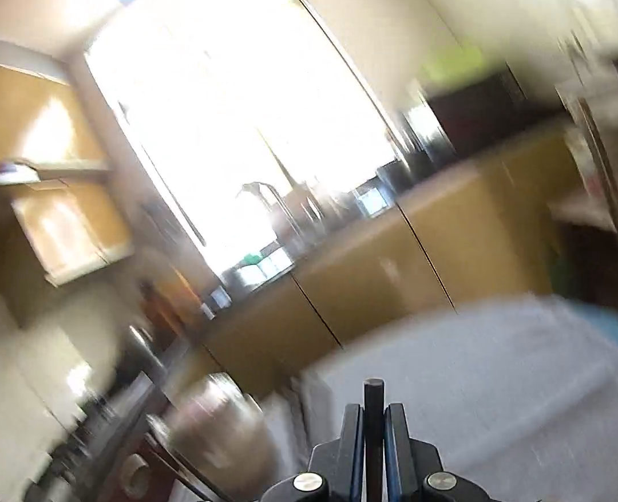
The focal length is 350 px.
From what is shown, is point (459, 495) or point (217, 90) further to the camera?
point (217, 90)

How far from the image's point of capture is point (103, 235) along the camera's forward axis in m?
1.47

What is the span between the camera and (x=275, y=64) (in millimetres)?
1675

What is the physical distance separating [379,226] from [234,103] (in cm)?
110.2

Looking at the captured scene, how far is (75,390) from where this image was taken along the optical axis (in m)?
1.14

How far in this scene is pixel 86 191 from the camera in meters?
1.49

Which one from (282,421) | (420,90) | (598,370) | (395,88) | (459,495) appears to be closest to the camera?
(459,495)

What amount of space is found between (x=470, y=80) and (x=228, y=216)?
1304mm

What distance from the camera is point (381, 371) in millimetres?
583

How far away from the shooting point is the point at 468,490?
5.9 cm

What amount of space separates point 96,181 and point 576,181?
222.1cm

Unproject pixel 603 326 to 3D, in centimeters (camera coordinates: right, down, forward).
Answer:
(37.8, 8.0, 32.9)

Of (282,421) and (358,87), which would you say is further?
(358,87)

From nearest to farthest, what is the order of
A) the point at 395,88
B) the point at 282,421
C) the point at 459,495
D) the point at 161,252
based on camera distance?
the point at 459,495, the point at 282,421, the point at 395,88, the point at 161,252

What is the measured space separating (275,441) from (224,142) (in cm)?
153.2

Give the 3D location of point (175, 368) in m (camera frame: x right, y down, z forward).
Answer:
(-0.428, 0.343, 1.000)

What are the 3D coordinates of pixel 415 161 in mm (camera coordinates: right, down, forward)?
(448, -408, 1470)

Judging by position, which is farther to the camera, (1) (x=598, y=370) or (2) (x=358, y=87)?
(2) (x=358, y=87)

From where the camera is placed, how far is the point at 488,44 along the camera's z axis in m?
1.30

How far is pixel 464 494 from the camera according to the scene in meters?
0.06

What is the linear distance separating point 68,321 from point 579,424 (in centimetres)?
177.7

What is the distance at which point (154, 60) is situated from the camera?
167.8cm

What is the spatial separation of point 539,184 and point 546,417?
109.9cm
